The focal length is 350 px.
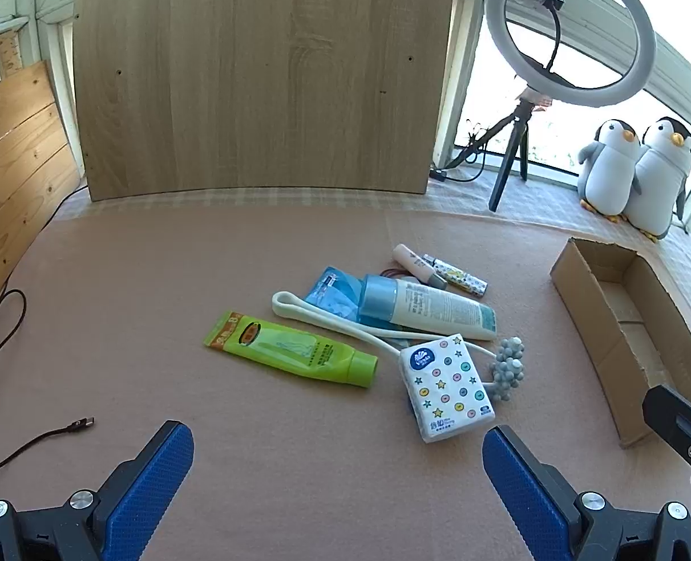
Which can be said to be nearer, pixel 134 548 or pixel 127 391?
pixel 134 548

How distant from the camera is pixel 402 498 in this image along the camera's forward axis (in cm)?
21.9

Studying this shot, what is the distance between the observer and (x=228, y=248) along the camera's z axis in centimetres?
39.8

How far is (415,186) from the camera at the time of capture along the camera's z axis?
516 millimetres

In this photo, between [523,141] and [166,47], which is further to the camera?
[523,141]

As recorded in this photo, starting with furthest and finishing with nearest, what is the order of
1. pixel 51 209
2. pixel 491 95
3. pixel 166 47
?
1. pixel 491 95
2. pixel 51 209
3. pixel 166 47

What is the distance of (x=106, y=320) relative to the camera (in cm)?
30.7

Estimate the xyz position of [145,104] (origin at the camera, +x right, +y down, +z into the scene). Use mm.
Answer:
(-283, -265, 402)

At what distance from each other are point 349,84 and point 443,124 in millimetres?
205

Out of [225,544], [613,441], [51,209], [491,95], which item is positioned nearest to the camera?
[225,544]

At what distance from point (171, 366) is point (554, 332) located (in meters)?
0.403

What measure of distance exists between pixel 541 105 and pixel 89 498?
0.624 m

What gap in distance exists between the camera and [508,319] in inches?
13.99

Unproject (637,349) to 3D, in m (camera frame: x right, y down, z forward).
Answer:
(0.383, 0.076, 0.336)

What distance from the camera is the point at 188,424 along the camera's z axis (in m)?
0.245

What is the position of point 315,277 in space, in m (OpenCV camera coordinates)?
(-0.032, -0.003, 0.374)

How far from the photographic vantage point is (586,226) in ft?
1.792

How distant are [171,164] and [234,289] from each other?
26.1 cm

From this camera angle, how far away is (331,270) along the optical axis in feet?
1.205

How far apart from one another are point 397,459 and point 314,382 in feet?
0.310

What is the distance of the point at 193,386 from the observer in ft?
0.884

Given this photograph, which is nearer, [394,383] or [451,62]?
[394,383]

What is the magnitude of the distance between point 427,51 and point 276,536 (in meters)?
0.559
